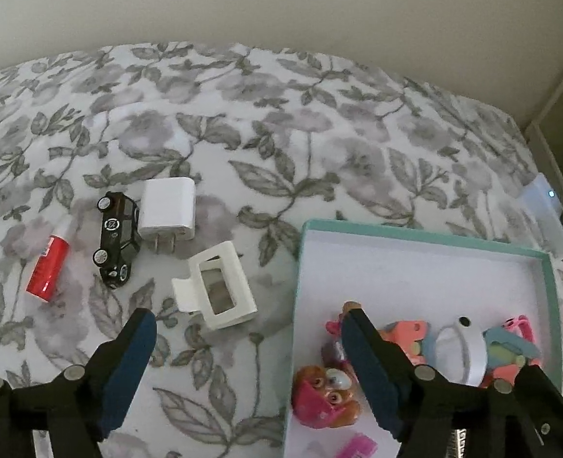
Prompt: Work out how far the spot at pixel (x=450, y=186) is from the camera's viewpoint. Report lengths in metres. Answer in a sentence.
Response: The spot at pixel (x=450, y=186) is at a depth of 0.276 metres.

Prompt: how far apart the spot at pixel (x=96, y=18) and the spot at pixel (x=175, y=214)
Report lengths in metres. Answer in a sentence.
Response: Measured in 3D, the distance from the spot at pixel (x=96, y=18) to the spot at pixel (x=175, y=214) is 0.405 metres.

Prompt: Between the spot at pixel (x=175, y=214) and the spot at pixel (x=439, y=257), what's closest to the camera? Answer in a sentence.
Response: Weighing the spot at pixel (x=175, y=214) against the spot at pixel (x=439, y=257) for camera distance, the nearer is the spot at pixel (x=175, y=214).

Prompt: how much farther is the spot at pixel (x=96, y=18) compared to the spot at pixel (x=448, y=238)
Report lengths in metres. Answer in a sentence.
Response: Along the optical axis, the spot at pixel (x=96, y=18) lies beyond the spot at pixel (x=448, y=238) by 0.094 metres.

Prompt: distance camera the spot at pixel (x=322, y=90)
Report lengths in metres. Answer in a sentence.
Response: The distance from the camera to the spot at pixel (x=322, y=90) is 0.323 metres.

